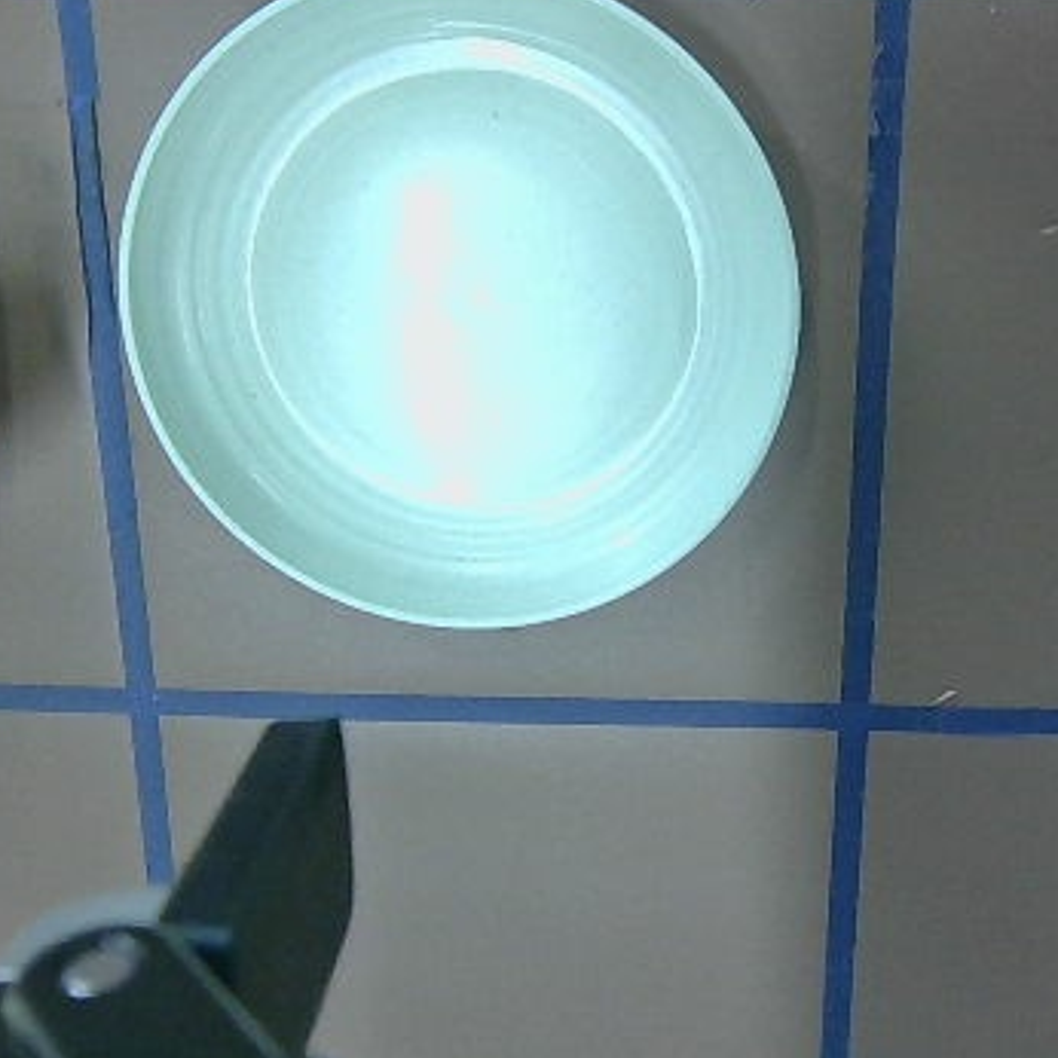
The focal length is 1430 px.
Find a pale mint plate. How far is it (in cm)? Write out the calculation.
Position in the image: (460, 264)
Edges: (120, 292), (796, 292)
Size in the image = 796 - 120 = 676 px
Physical size: about 19.6 cm
Distance = focal length * physical size / size in the image = 1430 * 19.6 / 676 = 41.5 cm
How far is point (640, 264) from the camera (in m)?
0.426
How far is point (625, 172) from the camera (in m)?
0.418
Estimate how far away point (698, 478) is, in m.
0.433
